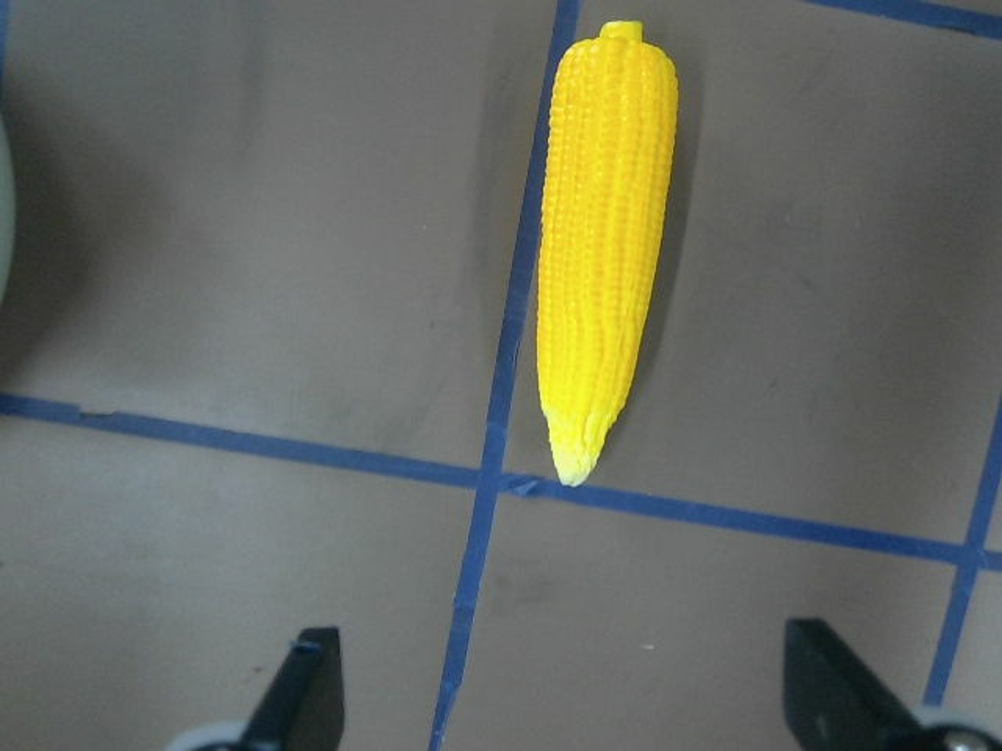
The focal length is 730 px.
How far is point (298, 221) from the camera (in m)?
0.320
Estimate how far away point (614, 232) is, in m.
0.283
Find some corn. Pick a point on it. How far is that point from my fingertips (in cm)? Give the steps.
Where the fingertips would meet: pixel (558, 639), depth ≈ 16.0 cm
Corn: pixel (614, 110), depth ≈ 27.6 cm
Forward = object depth − fingertip depth = 27.6 − 16.0 = 11.6 cm
Right of the fingertips ≈ 3.0 cm
Down from the fingertips ≈ -16.0 cm
Straight-line distance = √(forward² + right² + down²) = √(11.6² + 3.0² + (-16.0)²) = 20.0 cm
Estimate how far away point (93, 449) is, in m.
0.332
